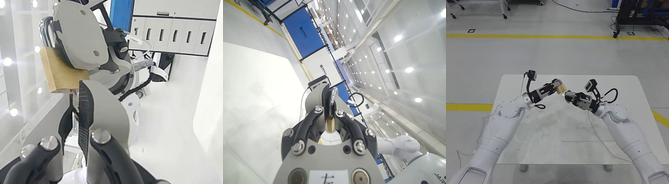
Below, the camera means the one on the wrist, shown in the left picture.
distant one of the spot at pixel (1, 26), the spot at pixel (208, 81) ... The spot at pixel (1, 26)
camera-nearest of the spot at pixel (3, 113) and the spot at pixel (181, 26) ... The spot at pixel (181, 26)
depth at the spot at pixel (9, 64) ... 4.05 m
